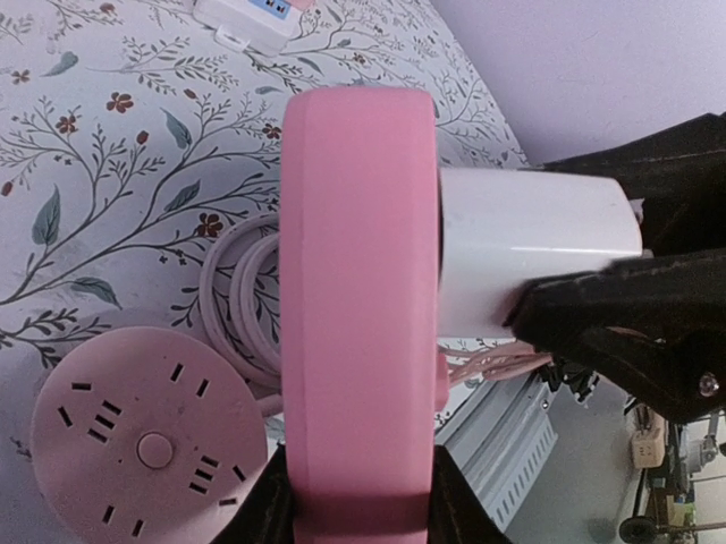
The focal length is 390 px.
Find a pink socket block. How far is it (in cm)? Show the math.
Location: (359, 223)
Endpoints: (282, 316), (436, 315)
Apparent size = sqrt((436 - 282)**2 + (316 - 315)**2) = 154 px
True size ~ 2.8 cm
Distance = focal length * true size / apparent size = 390 * 2.8 / 154 = 7.1 cm
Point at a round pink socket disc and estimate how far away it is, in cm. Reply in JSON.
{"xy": [150, 444], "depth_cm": 12.2}
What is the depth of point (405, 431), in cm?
6.8
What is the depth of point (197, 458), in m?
0.133
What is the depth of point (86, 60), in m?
0.174
